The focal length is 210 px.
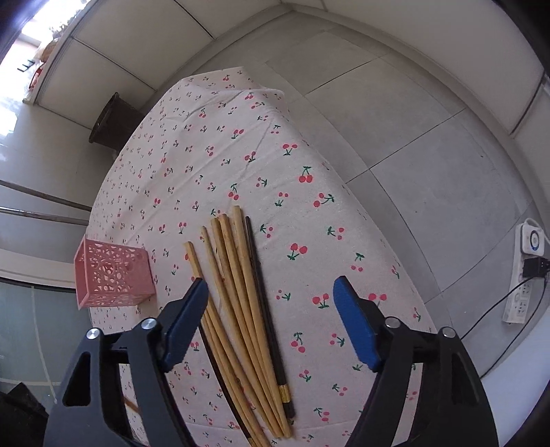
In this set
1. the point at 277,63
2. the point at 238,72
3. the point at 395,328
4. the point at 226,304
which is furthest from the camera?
the point at 277,63

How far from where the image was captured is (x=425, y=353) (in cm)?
5.2

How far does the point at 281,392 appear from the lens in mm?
145

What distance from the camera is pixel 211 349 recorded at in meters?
0.185

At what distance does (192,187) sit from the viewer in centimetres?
24.2

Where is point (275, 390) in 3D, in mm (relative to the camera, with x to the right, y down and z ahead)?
(3, 143, 145)

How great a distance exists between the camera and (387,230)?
1.217 ft

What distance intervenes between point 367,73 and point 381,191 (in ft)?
1.228

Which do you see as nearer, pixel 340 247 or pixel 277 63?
pixel 340 247

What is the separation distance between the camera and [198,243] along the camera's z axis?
22.1 cm

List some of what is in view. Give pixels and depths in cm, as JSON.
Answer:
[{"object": "chopsticks", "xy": [241, 292], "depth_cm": 18.0}]

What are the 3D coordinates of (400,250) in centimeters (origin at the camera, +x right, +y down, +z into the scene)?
(24.9, 4.4, 35.2)

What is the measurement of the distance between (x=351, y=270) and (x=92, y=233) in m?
0.597

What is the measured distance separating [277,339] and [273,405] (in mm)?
72

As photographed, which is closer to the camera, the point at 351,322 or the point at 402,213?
the point at 351,322

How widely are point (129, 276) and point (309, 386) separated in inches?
9.32

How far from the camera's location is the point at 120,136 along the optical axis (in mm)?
698

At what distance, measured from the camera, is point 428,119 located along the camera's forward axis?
35.1 centimetres
